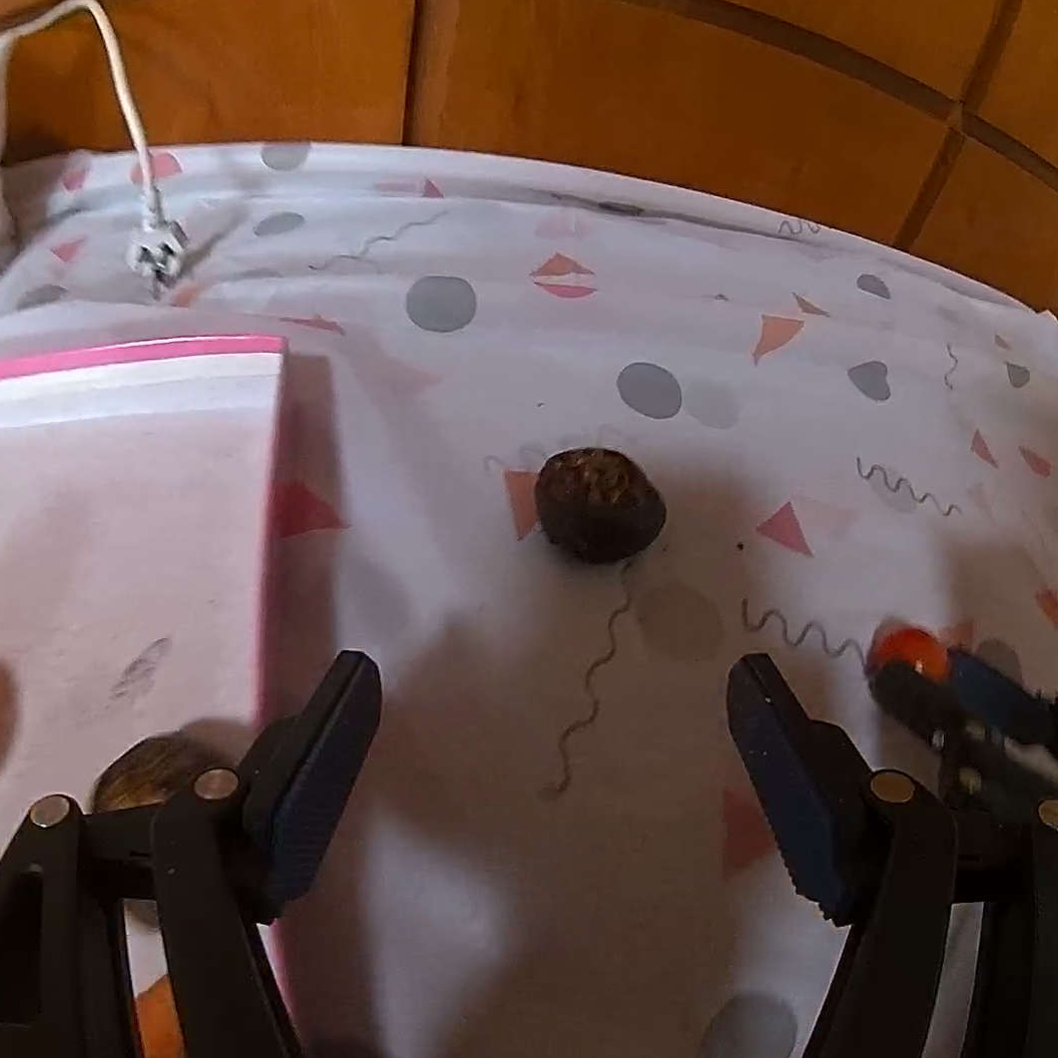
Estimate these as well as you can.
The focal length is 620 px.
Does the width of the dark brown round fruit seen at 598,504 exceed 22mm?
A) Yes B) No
A)
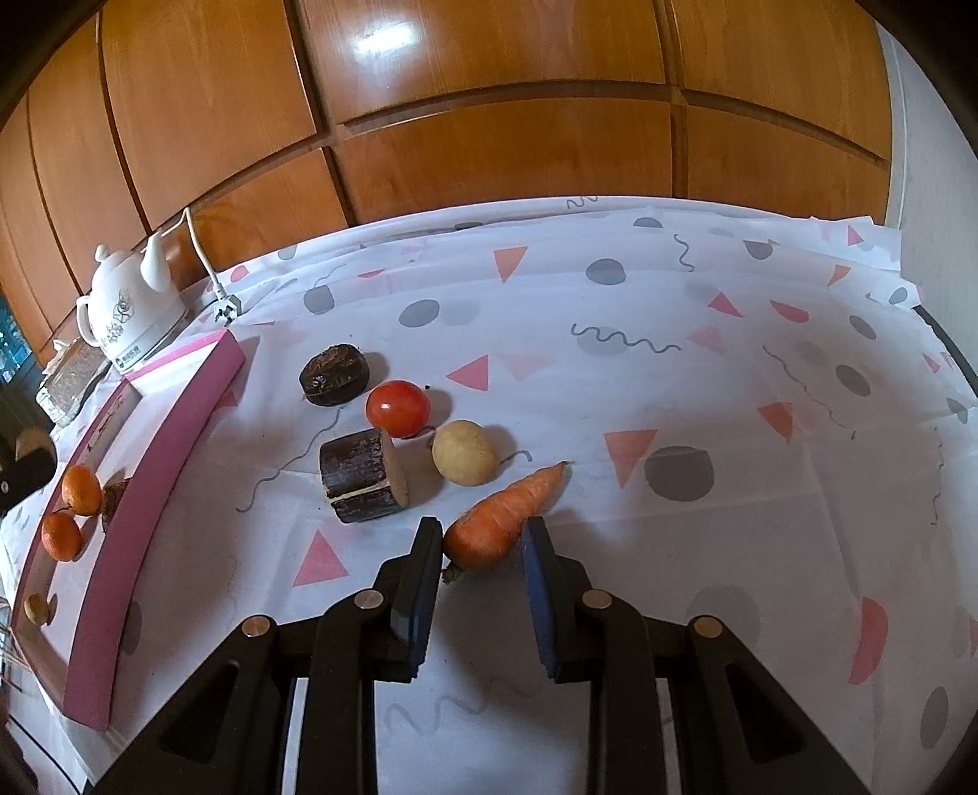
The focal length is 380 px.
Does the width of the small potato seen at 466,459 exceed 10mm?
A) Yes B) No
A)
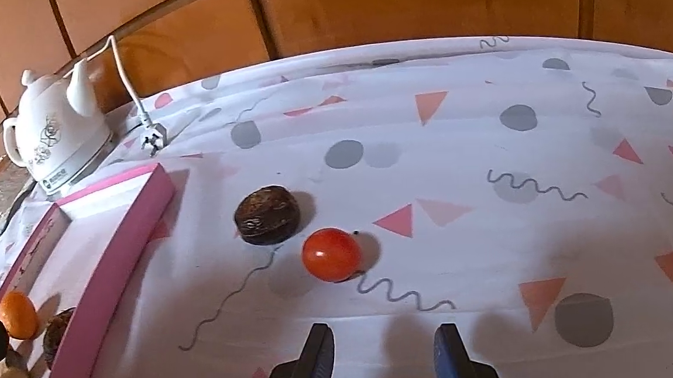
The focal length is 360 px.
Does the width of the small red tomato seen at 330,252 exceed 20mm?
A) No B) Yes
B)
